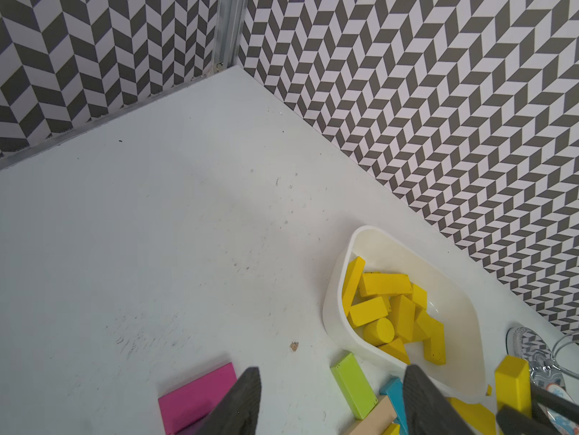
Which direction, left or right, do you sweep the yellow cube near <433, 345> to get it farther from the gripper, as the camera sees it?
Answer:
right
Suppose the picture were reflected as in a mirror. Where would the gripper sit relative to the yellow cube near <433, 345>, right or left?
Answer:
right
